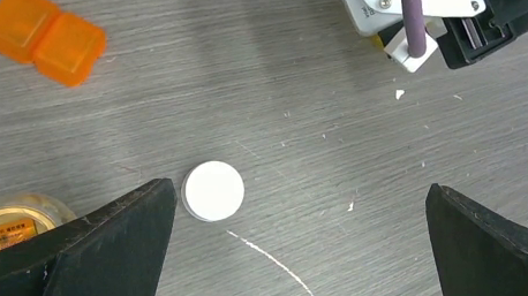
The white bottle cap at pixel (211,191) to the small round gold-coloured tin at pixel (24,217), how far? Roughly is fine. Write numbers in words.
one hundred nineteen millimetres
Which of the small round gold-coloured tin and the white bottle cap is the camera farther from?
the white bottle cap
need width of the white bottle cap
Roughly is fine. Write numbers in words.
forty-one millimetres
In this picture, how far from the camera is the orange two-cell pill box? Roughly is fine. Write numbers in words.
two hundred fifty-three millimetres
